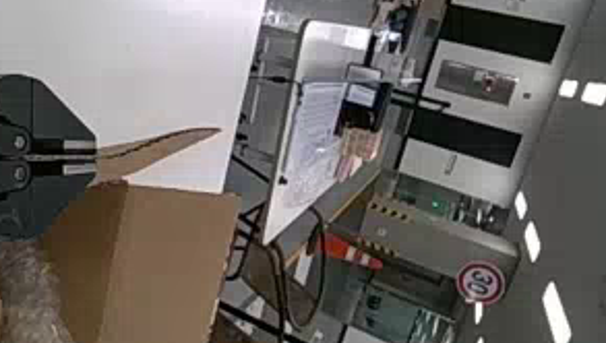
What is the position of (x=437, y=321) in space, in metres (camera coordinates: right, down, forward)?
(3.248, 3.656, 11.214)

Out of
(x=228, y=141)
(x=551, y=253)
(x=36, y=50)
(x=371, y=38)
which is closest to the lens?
(x=36, y=50)

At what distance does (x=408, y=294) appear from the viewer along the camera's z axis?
37.488ft

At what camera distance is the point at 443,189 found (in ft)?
34.998

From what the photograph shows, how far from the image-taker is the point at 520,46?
9.403 meters

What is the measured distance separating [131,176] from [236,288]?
301.1cm

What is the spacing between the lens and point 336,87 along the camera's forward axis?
1.315 meters

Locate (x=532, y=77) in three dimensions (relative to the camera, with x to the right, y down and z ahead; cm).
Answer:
(471.9, -195.3, 944.4)

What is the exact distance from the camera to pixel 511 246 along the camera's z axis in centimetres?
808.0

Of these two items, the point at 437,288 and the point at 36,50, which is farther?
the point at 437,288

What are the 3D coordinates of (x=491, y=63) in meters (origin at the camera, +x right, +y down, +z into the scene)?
(3.986, -2.323, 9.692)

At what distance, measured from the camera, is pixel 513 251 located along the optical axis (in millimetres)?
7969

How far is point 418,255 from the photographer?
8366 mm

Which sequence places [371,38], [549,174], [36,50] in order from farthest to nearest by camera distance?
1. [549,174]
2. [371,38]
3. [36,50]

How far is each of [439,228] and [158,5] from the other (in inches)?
324.76

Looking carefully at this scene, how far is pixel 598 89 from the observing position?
6.570 metres

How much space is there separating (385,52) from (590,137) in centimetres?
595.2

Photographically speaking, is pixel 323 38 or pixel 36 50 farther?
pixel 323 38

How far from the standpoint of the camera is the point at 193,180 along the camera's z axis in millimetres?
534

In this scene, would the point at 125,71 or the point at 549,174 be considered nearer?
the point at 125,71

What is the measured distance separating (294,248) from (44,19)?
465.0 cm

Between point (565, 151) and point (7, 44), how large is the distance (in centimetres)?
812.2

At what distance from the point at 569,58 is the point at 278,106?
27.289 ft
